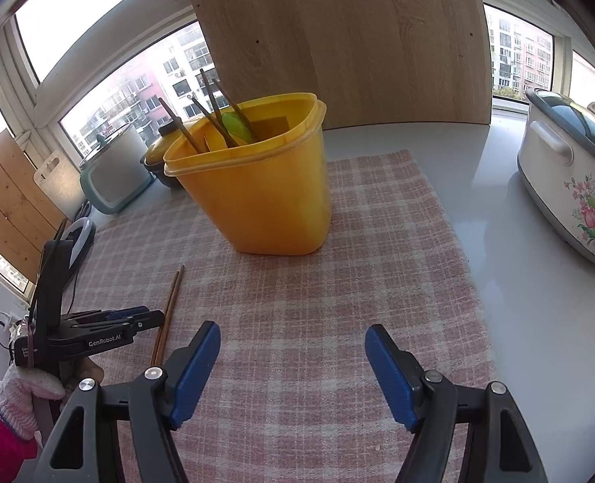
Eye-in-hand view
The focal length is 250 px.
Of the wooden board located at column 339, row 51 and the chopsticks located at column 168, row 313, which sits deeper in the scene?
That's the wooden board.
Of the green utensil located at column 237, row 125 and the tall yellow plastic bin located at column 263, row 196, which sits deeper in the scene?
That's the green utensil.
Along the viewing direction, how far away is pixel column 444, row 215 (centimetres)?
Around 25.0 centimetres.
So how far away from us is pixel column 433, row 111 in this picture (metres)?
That's 0.394 metres.
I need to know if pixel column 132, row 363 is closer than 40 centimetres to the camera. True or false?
true
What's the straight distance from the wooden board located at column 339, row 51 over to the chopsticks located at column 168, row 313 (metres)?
Looks like 0.484 metres.
